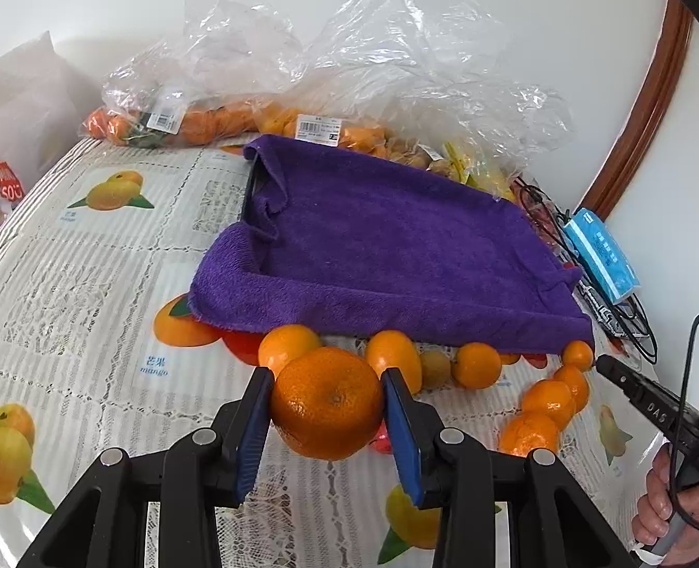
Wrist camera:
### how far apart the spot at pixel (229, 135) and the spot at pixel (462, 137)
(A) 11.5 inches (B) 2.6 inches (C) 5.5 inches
A

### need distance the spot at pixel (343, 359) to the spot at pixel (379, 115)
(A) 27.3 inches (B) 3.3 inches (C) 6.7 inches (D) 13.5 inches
D

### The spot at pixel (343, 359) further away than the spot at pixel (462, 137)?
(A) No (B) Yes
A

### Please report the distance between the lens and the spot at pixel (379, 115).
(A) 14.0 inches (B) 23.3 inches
A

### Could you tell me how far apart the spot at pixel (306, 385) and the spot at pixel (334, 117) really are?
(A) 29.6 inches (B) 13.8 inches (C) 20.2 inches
B

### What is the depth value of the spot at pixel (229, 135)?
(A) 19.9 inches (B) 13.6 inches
B

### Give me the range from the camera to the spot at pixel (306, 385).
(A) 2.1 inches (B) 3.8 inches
B

